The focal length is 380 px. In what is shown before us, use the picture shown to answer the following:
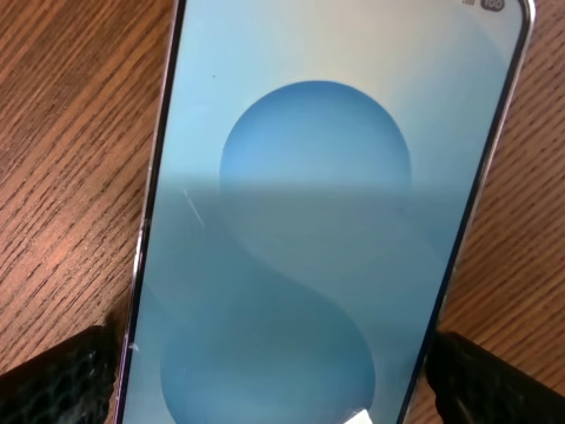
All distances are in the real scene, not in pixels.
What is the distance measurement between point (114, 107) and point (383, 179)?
6.2 cm

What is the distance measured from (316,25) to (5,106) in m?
0.07

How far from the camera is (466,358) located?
75mm

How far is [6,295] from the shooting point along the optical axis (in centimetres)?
9.5

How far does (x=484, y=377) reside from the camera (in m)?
0.07

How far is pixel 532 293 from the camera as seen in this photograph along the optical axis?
96 mm

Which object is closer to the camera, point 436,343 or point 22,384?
point 22,384

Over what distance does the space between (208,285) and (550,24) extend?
3.75 inches

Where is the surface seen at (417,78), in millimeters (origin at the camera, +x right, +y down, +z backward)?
(27, -27, -77)

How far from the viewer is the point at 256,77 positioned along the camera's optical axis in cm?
7.8

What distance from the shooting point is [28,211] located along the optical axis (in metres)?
0.09

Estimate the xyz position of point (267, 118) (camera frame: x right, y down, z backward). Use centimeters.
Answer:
(-0.3, -1.9, -7.9)

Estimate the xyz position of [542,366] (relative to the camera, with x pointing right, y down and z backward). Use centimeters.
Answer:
(6.9, 4.1, -10.1)

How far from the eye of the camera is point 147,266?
0.283 ft

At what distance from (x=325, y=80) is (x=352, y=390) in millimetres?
71

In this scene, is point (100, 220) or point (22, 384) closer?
point (22, 384)

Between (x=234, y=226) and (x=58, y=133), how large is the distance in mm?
47

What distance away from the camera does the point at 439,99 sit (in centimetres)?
7.8

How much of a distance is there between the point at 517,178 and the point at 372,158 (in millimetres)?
39

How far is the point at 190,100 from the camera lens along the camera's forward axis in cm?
7.9
